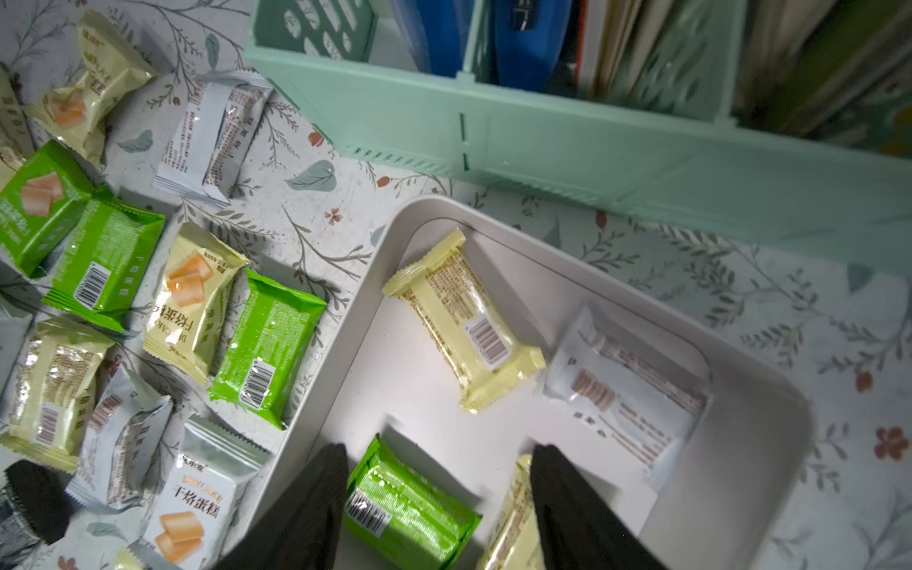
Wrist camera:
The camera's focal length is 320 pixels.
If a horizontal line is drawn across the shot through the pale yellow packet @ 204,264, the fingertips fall below it.
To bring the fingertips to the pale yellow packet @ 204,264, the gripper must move 14.6 cm left, 0.8 cm up and 11.4 cm forward.
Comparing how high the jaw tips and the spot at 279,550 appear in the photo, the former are higher.
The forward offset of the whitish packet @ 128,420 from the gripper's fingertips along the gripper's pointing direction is 6.9 cm.
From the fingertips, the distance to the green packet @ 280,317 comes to 14.0 cm.
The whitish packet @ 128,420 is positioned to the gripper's left.
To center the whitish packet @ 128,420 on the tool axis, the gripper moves 18.6 cm left and 6.5 cm down.
